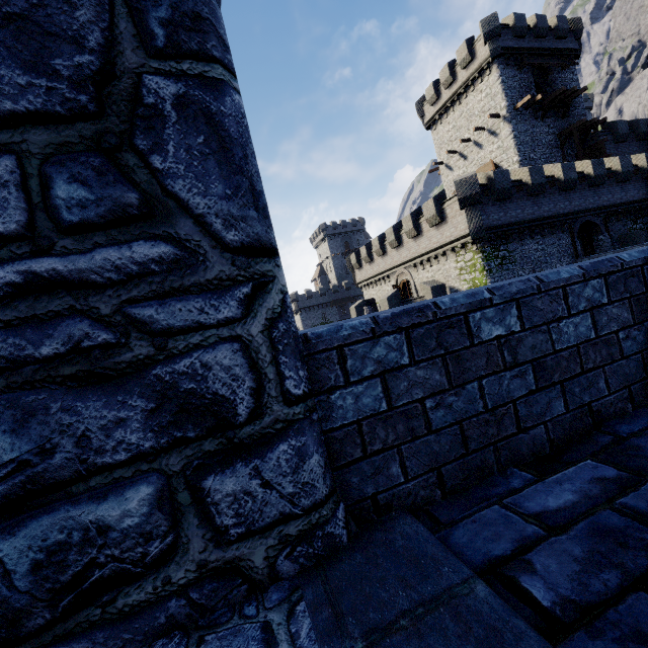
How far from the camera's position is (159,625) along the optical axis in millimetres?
1217

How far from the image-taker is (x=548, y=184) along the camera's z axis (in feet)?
74.3

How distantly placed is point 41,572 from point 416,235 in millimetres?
27918

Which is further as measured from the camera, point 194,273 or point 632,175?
point 632,175

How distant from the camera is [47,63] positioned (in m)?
1.20

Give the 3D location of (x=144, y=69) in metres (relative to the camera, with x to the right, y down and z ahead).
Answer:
(-0.72, -1.02, 1.29)

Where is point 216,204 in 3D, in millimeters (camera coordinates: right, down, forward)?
(-447, -498, 1344)

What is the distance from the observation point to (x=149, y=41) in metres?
1.30

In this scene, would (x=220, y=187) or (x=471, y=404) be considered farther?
(x=471, y=404)

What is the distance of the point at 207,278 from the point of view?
1.32 metres

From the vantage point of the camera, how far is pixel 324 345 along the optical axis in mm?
1562

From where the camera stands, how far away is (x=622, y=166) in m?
24.1

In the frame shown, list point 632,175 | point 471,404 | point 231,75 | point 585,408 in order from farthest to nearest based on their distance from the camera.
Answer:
point 632,175 > point 585,408 > point 471,404 > point 231,75

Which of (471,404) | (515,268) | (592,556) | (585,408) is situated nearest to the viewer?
(592,556)

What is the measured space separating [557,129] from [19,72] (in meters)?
40.7

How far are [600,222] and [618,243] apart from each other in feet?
7.57

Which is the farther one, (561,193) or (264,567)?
(561,193)

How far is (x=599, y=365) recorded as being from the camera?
2076mm

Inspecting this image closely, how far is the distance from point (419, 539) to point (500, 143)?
37.2 meters

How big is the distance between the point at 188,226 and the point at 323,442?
43.9 inches

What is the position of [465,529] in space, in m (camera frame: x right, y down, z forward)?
(0.63, 0.92, 1.45)

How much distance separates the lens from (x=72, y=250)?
1190 mm

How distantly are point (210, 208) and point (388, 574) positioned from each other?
162 centimetres
